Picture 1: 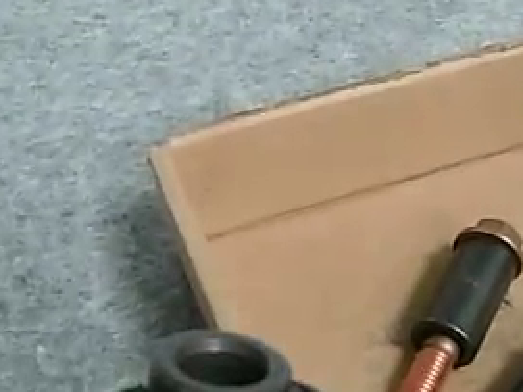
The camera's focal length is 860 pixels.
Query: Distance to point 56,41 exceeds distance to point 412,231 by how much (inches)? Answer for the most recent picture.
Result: 4.1 inches
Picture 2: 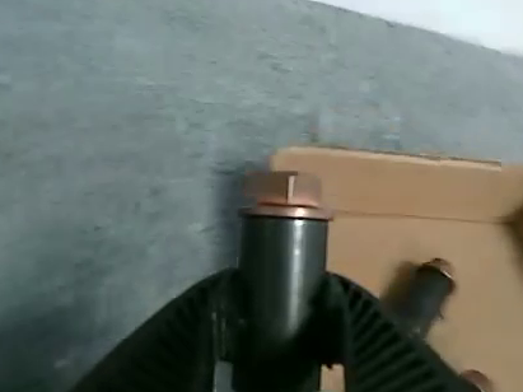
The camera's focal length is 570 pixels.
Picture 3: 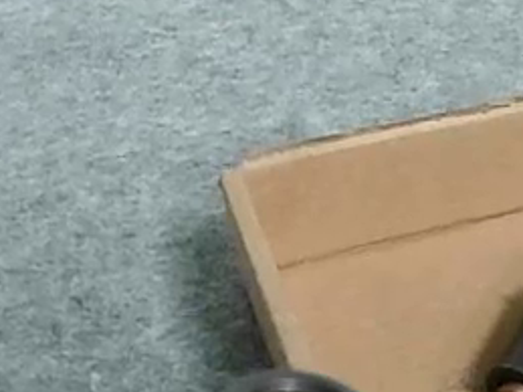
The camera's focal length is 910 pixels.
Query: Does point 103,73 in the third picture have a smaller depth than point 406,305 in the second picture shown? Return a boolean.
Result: False
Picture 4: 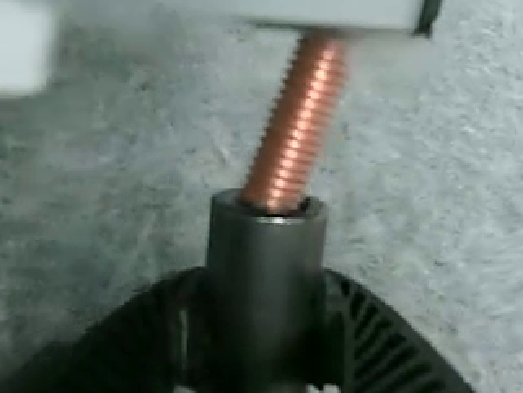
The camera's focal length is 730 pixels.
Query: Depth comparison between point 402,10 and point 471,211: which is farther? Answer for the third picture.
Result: Point 402,10
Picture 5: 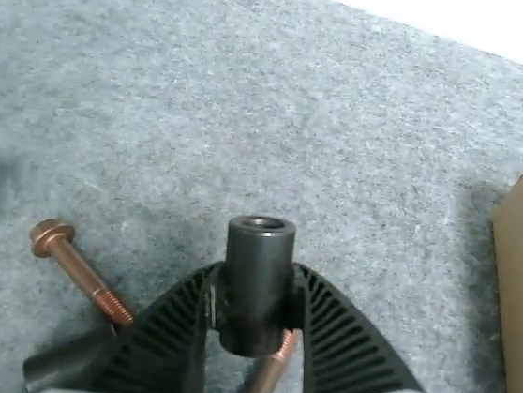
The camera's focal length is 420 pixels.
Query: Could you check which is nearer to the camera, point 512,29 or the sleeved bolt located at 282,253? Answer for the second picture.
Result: The sleeved bolt located at 282,253
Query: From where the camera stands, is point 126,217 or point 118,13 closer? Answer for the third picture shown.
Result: Point 126,217
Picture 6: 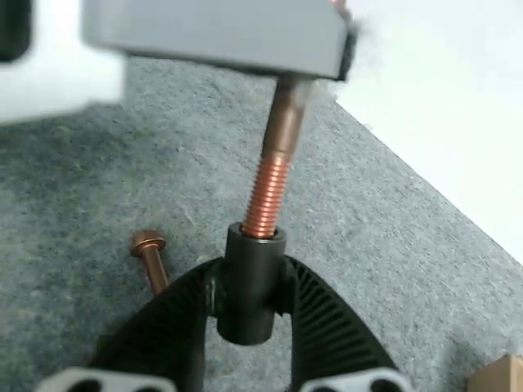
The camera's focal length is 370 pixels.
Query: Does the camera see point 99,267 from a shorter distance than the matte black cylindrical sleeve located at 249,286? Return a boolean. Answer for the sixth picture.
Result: False
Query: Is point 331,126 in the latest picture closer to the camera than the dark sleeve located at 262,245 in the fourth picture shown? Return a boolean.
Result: False
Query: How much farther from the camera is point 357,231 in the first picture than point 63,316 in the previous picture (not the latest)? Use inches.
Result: 3.2 inches
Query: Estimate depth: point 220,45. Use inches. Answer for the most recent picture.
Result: 2.7 inches
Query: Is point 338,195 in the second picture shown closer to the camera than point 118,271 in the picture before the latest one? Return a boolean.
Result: False
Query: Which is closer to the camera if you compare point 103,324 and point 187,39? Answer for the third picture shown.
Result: Point 103,324
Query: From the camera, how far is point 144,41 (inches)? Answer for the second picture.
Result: 14.1 inches
